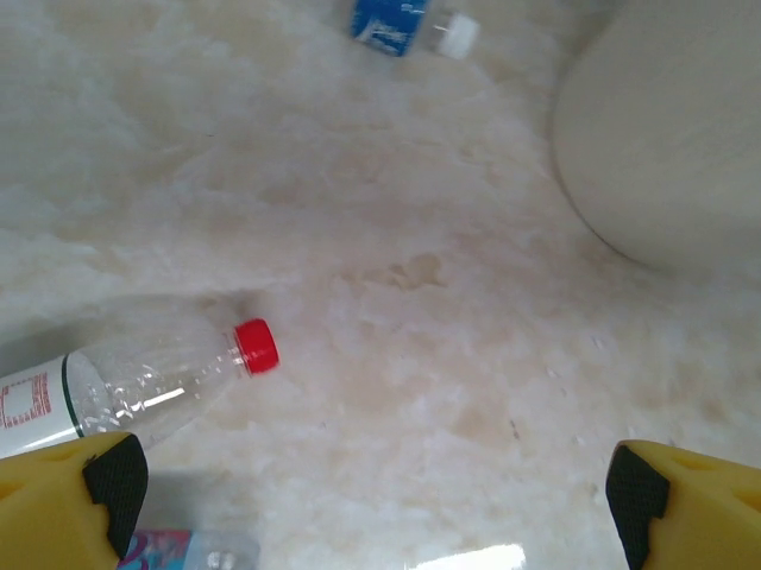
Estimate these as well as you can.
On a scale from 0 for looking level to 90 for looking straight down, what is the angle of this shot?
71°.
